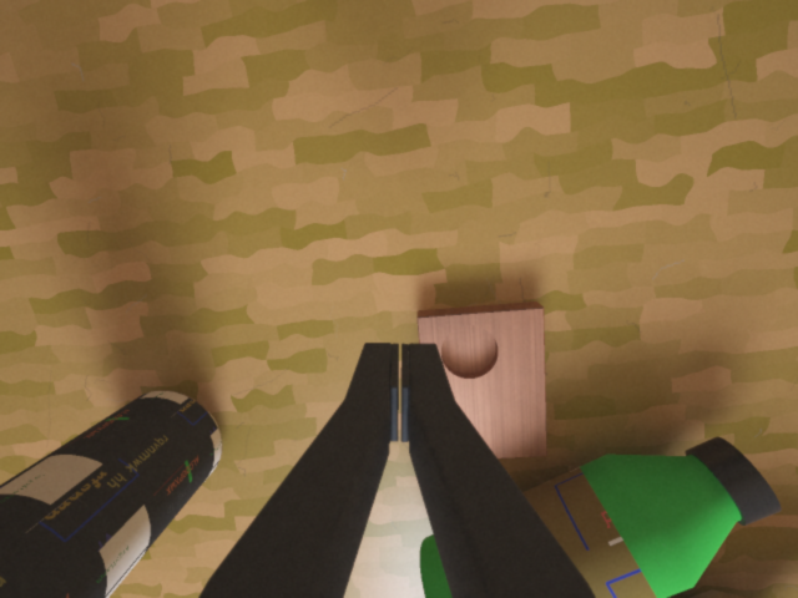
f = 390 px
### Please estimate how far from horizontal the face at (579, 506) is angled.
~71 deg

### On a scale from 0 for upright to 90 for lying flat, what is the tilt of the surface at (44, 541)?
~0 deg

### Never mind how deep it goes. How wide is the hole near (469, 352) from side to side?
~1.0in

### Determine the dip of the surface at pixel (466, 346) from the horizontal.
~0 deg

